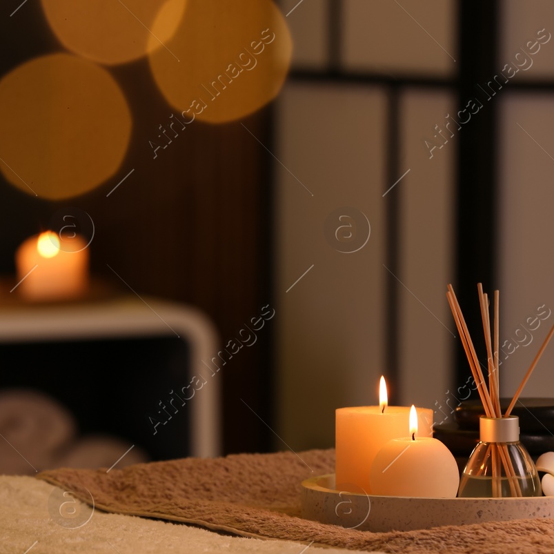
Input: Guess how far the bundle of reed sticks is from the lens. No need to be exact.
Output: 1.2 m
